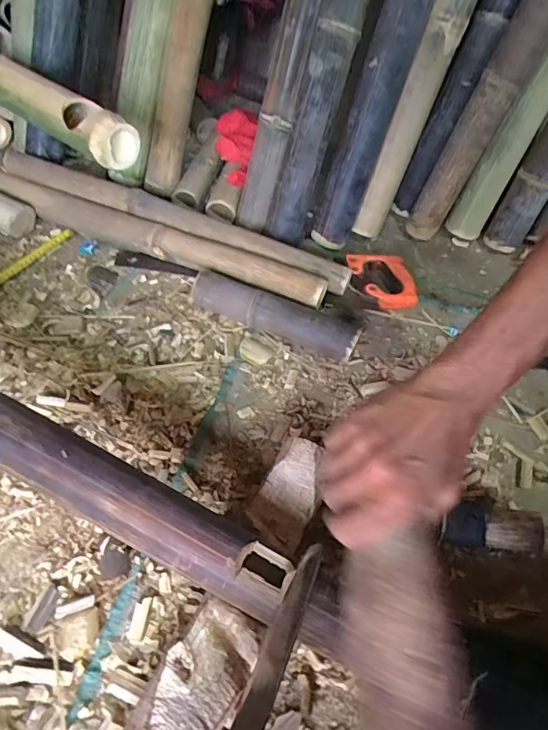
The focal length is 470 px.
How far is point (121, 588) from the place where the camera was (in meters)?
0.501

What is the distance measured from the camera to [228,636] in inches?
17.58

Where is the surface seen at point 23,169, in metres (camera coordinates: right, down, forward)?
(-0.434, -0.338, 0.811)

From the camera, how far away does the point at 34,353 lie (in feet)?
2.203

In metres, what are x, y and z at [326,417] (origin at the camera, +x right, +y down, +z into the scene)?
(0.074, 0.073, 0.650)

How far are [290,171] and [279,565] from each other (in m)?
0.594

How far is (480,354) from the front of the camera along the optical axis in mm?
335

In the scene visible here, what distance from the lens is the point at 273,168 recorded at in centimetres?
76.9

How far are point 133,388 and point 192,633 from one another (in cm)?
33.2

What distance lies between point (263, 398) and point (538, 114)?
0.658 m

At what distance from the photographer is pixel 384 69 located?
68.8cm

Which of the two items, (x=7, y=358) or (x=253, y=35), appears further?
(x=253, y=35)

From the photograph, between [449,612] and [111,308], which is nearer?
[449,612]

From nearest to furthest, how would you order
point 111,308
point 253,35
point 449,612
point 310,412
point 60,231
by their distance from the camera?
1. point 449,612
2. point 310,412
3. point 111,308
4. point 60,231
5. point 253,35

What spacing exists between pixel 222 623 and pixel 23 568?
0.777ft

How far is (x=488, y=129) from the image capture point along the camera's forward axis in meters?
0.752

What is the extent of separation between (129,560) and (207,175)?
2.304 ft

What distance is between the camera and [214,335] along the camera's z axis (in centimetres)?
72.4

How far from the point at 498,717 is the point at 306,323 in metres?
0.480

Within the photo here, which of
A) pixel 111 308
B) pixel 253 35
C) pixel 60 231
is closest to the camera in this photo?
pixel 111 308

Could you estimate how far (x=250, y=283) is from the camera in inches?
28.86

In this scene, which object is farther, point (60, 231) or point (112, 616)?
point (60, 231)

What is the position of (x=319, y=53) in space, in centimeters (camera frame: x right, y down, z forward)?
(6.6, -44.5, 66.9)
